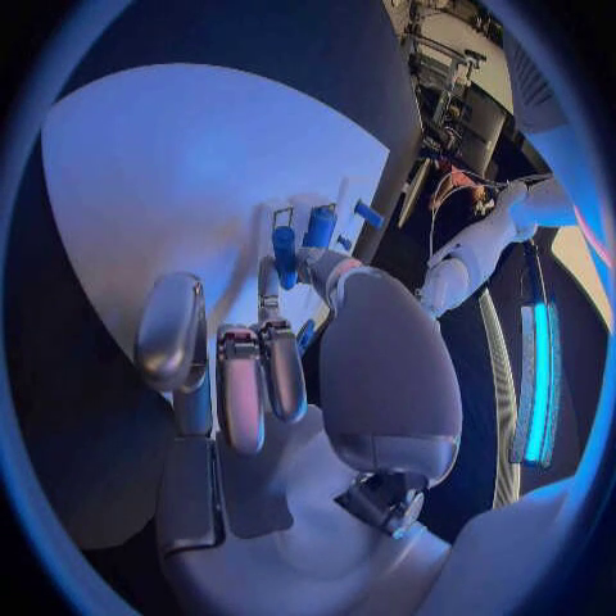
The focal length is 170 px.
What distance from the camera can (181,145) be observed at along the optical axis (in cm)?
5.3

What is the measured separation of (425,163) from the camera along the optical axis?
3.529 feet

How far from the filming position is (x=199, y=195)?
2.91 inches

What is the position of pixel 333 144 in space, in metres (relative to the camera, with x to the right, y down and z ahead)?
(0.027, -0.121, 0.133)

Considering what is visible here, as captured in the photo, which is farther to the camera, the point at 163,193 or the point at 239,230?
the point at 239,230

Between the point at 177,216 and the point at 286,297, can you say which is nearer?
the point at 177,216

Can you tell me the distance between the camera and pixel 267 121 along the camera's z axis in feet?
0.26

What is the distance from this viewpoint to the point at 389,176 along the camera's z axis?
0.32m

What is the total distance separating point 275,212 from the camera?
0.11m

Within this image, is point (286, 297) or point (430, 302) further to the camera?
point (430, 302)

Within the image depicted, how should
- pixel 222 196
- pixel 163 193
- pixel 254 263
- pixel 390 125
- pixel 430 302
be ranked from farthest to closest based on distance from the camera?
pixel 430 302, pixel 390 125, pixel 254 263, pixel 222 196, pixel 163 193

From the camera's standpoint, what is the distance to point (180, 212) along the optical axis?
2.74 inches

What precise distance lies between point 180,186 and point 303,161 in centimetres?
9.3

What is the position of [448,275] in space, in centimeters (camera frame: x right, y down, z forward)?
(30.9, -5.4, 29.3)

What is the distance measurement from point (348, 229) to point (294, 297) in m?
0.13

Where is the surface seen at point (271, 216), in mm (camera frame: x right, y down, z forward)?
(-22, -50, 110)

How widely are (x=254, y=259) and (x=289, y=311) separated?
115mm

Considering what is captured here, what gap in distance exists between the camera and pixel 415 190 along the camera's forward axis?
1.20m

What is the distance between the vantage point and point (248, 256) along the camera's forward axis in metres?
0.13

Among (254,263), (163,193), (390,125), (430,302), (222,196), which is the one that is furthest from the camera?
(430,302)

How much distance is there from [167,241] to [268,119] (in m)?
0.08

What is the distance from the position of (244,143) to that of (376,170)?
0.25 meters

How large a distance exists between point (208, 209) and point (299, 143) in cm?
7.7
